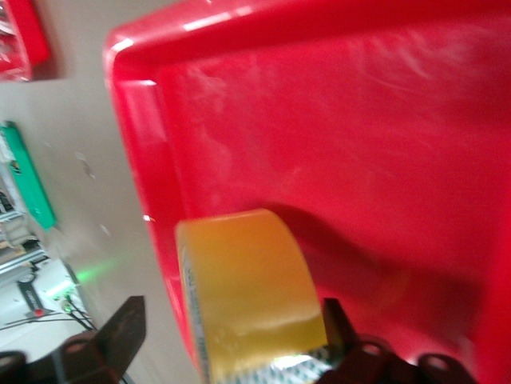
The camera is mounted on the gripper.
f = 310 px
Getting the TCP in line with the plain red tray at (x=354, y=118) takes 0.052 meters to the right and 0.095 meters up.
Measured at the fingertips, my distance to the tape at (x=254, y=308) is 0.039 meters.
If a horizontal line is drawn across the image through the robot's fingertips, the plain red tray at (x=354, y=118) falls above it.
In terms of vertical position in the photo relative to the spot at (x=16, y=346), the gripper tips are further up.
